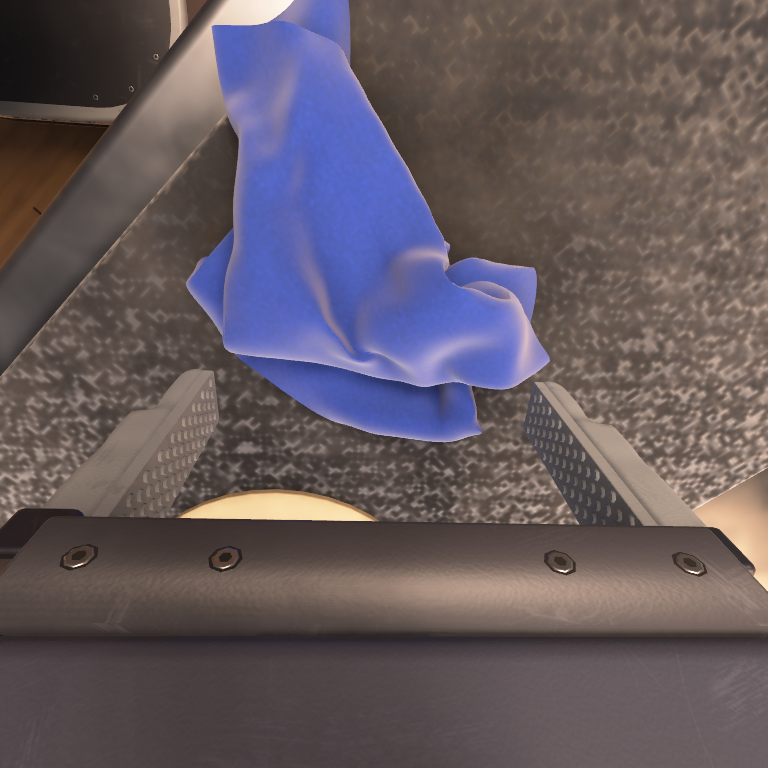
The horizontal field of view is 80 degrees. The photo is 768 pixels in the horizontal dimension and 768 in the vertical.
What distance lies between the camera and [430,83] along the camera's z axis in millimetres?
164

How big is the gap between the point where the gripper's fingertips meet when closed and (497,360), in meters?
0.047

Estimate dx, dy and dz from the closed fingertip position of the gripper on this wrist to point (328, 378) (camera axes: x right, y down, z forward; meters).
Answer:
(-0.022, -0.008, 0.039)

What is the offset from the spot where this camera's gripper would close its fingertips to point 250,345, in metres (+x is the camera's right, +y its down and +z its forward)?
(-0.047, -0.020, 0.007)

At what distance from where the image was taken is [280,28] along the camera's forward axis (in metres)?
0.146

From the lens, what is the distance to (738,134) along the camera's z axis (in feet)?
0.572

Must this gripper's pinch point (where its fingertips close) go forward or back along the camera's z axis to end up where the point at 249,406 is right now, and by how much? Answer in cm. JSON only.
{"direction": "forward", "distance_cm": 5.5}

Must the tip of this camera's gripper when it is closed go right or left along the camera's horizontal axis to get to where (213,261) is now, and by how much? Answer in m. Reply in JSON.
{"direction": "left", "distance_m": 0.062}

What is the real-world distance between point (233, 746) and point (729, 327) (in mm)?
246

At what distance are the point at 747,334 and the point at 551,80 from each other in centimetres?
14.5

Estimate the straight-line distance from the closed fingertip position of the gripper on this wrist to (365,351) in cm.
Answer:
2.3

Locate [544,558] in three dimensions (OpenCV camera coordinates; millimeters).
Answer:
(25, 27, 71)

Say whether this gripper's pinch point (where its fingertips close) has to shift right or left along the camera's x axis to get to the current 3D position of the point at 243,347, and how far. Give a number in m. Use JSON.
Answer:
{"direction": "left", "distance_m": 0.050}

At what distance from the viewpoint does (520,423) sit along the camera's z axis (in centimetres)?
22.8

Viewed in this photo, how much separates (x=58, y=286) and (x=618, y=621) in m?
0.234

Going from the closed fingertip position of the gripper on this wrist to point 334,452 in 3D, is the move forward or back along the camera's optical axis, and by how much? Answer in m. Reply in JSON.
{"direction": "forward", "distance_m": 0.068}

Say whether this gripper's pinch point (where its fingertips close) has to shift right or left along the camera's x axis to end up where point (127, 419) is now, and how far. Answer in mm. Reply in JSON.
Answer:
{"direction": "left", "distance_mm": 66}

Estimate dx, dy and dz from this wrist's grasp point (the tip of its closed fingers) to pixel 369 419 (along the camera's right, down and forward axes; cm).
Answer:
(-0.3, 1.0, 4.1)

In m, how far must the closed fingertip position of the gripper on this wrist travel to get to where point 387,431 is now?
0.046

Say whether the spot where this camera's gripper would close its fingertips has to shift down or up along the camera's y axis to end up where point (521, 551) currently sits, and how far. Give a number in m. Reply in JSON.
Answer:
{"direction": "down", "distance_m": 0.020}
